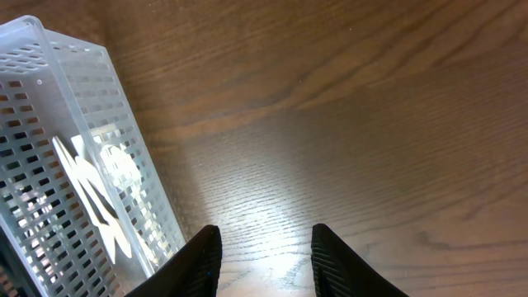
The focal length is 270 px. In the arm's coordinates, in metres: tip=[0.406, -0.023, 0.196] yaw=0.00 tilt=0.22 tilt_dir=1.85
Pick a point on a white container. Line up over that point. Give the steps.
White container: at (81, 106)
Going straight down, the gripper lands at: (273, 138)
Gap right in the picture ≈ -0.154 m
Gap up in the picture ≈ 0.040 m
Picture right, in the arm's axes = (cos(yaw), sin(yaw)) = (cos(0.00), sin(0.00)) = (1.000, 0.000)
Picture up, in the arm's axes = (-sin(yaw), cos(yaw)) = (0.000, 1.000)
Move = gap right * picture right + gap up * picture up = -0.154 * (1.000, 0.000) + 0.040 * (0.000, 1.000) = (-0.154, 0.040) m
Target = tip + move = (0.406, -0.023) + (-0.154, 0.040) = (0.252, 0.017) m
Length of the move = sqrt((-0.154)^2 + 0.040^2) = 0.159 m
Lined up before the move (within 0.02 m)? 0.159 >= 0.02, so no
